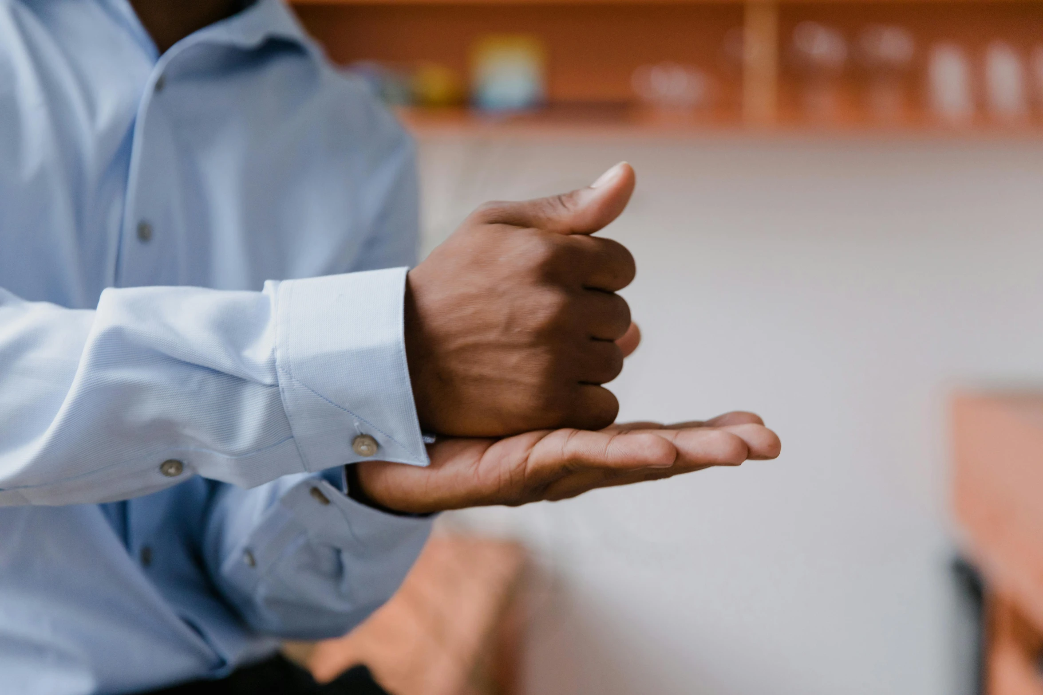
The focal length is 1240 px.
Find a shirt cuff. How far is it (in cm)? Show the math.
Location: (346, 368)
Edges: (332, 276), (363, 460)
Size in pixels = √((363 - 332)² + (460 - 276)²) = 187 px
Physical size ≈ 8.3 cm
Distance from the camera = focal length × physical size / size in pixels = 1240 × 8.3 / 187 = 55.0 cm
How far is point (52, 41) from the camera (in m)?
0.68
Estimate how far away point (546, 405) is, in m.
0.57
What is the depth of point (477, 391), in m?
0.57
